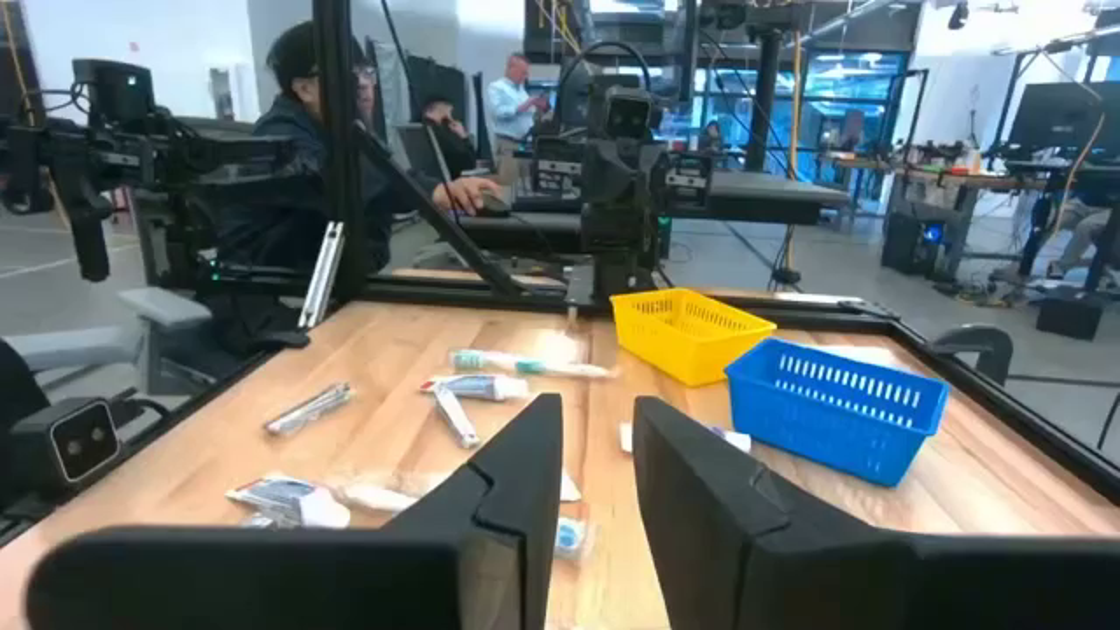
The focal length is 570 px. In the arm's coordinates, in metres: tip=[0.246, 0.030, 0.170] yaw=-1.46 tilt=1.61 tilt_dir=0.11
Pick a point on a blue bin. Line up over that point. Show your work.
Blue bin: at (842, 410)
Spot straight below the gripper: below the image
Offset right in the image ≈ 0.204 m
Offset up in the image ≈ 0.272 m
Image right, in the arm's axes = (cos(yaw), sin(yaw)) = (cos(-1.46), sin(-1.46)) = (0.111, -0.994)
Image up, in the arm's axes = (-sin(yaw), cos(yaw)) = (0.994, 0.111)
Move = offset right · image right + offset up · image up = 0.204 · (0.111, -0.994) + 0.272 · (0.994, 0.111) = (0.293, -0.173) m
Target = tip + move = (0.246, 0.030) + (0.293, -0.173) = (0.539, -0.143) m
Distance to move = √(0.293² + (-0.173)²) = 0.340 m
Lined up before moving (within 0.02 m)? 0.340 ≥ 0.02, so no
